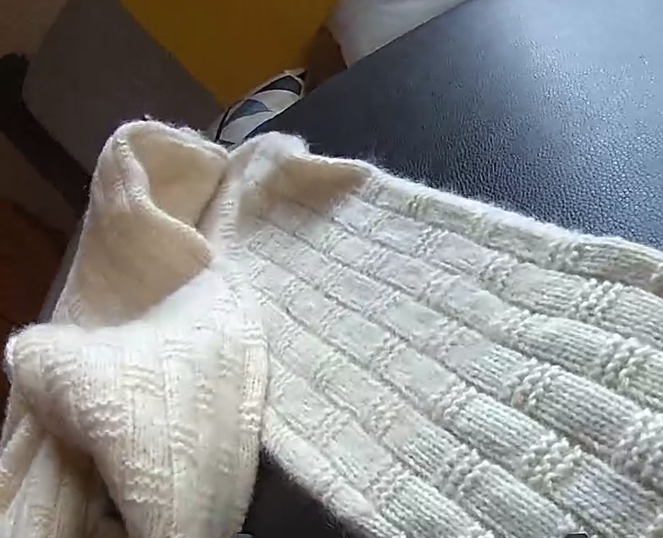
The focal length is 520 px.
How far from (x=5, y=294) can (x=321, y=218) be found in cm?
161.0

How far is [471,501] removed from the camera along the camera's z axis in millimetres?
123

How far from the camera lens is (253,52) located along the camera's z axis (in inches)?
36.52

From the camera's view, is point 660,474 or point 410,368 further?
point 410,368

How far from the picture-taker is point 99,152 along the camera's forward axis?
110.8 cm

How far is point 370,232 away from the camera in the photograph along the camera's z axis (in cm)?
22.6

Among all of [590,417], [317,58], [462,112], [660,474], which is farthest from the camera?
[317,58]

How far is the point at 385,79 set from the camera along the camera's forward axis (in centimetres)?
34.4

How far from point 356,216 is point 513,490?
15.2 centimetres

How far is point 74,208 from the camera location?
4.061 feet

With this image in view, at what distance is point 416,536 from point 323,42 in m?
0.921

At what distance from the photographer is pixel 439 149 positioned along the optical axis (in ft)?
0.811

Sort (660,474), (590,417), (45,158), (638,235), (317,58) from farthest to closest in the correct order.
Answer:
(45,158), (317,58), (638,235), (590,417), (660,474)

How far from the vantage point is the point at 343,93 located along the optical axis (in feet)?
1.251

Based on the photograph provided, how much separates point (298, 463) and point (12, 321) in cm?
163.0

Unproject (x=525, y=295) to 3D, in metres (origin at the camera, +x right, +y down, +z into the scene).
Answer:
(0.060, 0.007, 0.154)

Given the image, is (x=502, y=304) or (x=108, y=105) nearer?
(x=502, y=304)

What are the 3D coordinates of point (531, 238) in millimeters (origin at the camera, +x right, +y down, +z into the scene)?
(66, -12, 166)

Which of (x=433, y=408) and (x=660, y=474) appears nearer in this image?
(x=660, y=474)

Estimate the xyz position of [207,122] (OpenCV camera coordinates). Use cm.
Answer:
(-25.7, -31.0, 103.2)

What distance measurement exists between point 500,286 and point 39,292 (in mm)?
1760

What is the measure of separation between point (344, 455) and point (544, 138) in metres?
0.150

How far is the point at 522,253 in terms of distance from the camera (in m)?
0.166
